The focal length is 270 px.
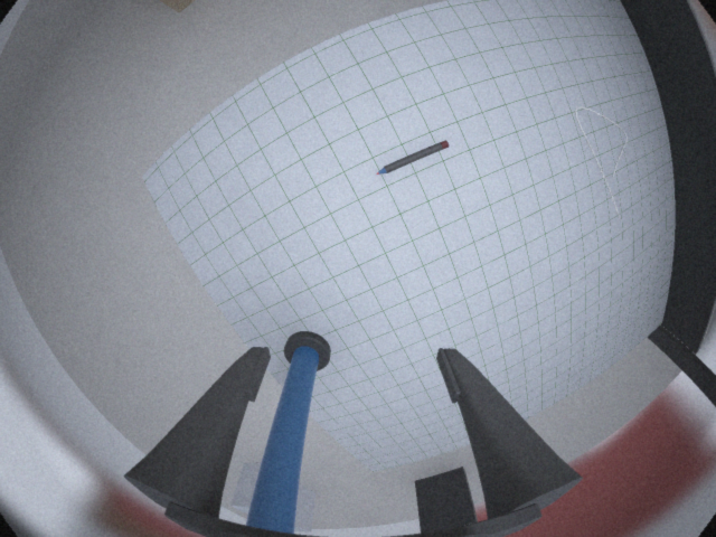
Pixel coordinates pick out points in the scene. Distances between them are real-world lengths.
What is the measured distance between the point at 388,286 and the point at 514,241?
0.236m

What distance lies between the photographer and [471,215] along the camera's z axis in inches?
15.72

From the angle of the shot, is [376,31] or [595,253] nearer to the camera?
[376,31]

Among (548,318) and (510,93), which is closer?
(510,93)

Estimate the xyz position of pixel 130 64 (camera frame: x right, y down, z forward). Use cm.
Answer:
(-126.8, -113.7, 79.5)

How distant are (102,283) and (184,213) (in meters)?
1.787

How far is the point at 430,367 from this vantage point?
1.700ft

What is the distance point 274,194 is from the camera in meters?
0.393

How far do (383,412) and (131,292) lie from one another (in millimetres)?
1729

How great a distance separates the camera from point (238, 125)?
0.350 meters

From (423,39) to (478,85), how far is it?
11.0cm

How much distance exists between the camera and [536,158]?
357 mm

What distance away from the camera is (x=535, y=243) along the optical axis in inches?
16.26

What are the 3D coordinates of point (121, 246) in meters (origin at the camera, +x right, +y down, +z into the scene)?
(-1.458, -0.134, 1.207)

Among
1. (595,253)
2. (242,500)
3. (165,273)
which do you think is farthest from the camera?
(242,500)

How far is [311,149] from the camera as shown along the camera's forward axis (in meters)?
0.367

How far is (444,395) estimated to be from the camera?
553 millimetres
